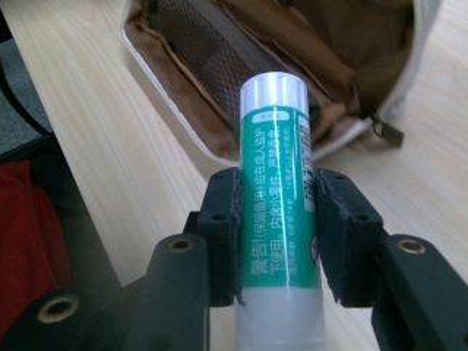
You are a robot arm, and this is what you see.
For my lab report, what is the width of the green label @ (278, 240)?
around 2cm
Give the depth of the red cloth @ (3, 252) relative to the camera.
around 23cm
